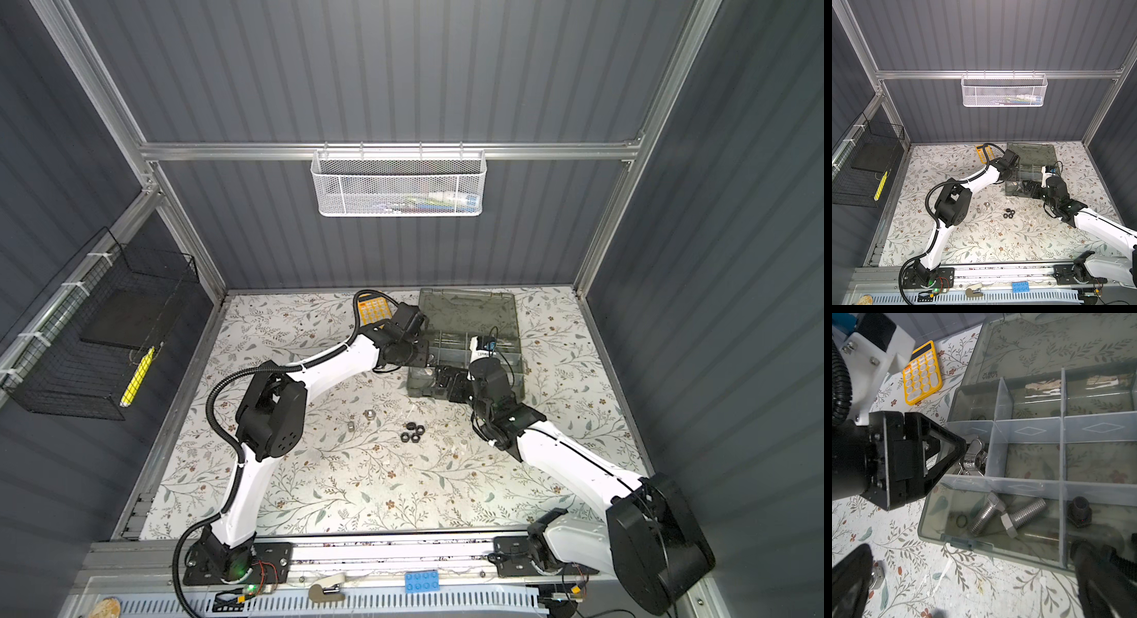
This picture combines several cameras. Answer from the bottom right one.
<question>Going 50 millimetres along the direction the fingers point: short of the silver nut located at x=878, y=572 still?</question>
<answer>Yes.</answer>
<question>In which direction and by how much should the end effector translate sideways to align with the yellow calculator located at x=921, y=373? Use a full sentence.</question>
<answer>The left/right gap between the gripper fingers and the yellow calculator located at x=921, y=373 measures 103 millimetres to the left.</answer>
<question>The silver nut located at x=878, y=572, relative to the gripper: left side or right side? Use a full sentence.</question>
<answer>To bring the tool in line with the silver nut located at x=878, y=572, nudge it left.</answer>
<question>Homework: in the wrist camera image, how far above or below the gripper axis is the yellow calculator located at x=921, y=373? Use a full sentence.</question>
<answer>In the eye-in-hand camera, the up/down gap between the gripper's aim and the yellow calculator located at x=921, y=373 is 10 millimetres up.</answer>
